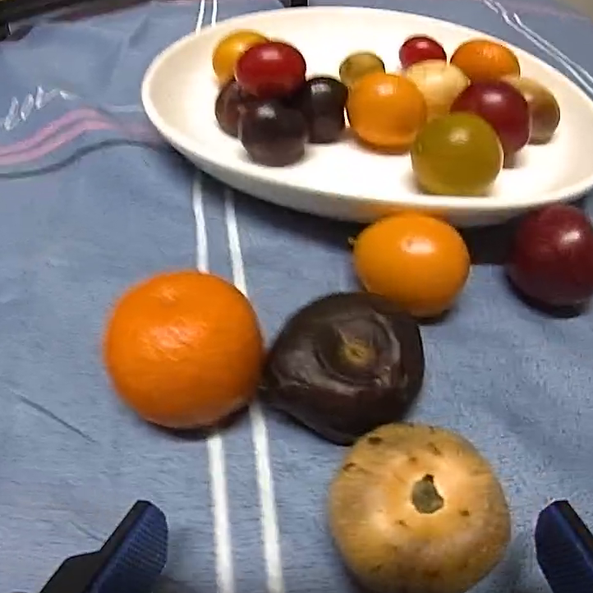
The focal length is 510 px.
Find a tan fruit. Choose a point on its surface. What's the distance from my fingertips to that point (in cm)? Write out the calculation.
Where the fingertips would meet: at (348, 497), depth ≈ 13.1 cm
Tan fruit: at (417, 516), depth ≈ 11.0 cm
Forward = object depth - fingertip depth = 11.0 - 13.1 = -2.1 cm
Right of the fingertips ≈ 1.6 cm
Down from the fingertips ≈ -0.1 cm
Straight-line distance = sqrt(forward^2 + right^2 + down^2) = sqrt((-2.1)^2 + 1.6^2 + (-0.1)^2) = 2.6 cm
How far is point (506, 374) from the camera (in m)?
0.167
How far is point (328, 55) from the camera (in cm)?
29.9
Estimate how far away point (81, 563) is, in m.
0.083
